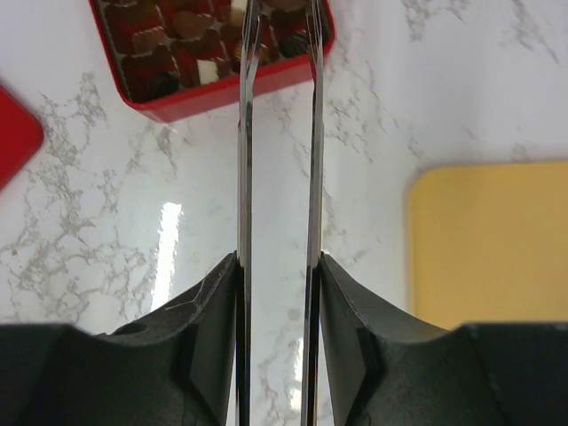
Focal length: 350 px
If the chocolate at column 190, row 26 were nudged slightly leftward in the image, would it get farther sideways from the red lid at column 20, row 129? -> no
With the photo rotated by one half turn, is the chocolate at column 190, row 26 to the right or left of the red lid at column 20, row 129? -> left
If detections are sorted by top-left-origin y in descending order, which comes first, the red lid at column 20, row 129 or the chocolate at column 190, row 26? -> the red lid
